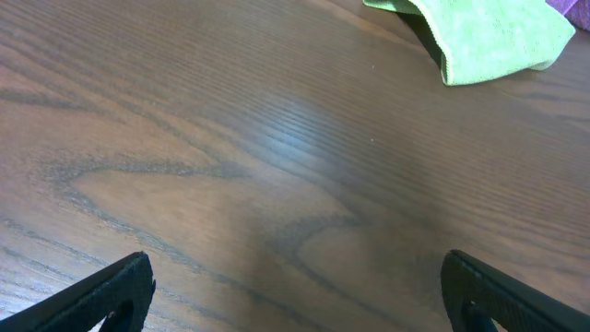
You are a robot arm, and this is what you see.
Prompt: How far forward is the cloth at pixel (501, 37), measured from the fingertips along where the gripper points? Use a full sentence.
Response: In the gripper's forward direction, the gap from the tips to the cloth at pixel (501, 37) measures 22.4 cm.

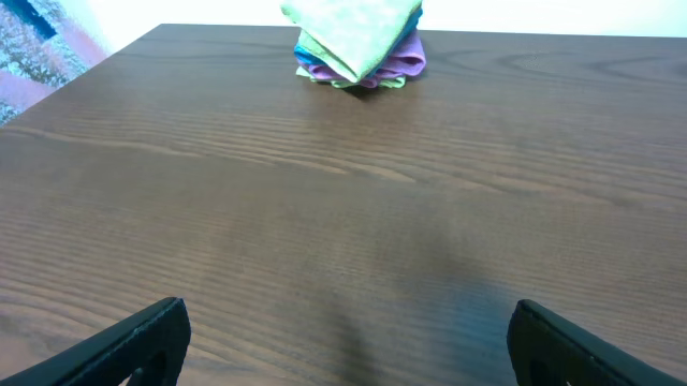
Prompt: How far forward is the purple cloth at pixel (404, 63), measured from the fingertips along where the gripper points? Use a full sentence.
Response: In the gripper's forward direction, the gap from the tips to the purple cloth at pixel (404, 63) measures 38.1 cm.

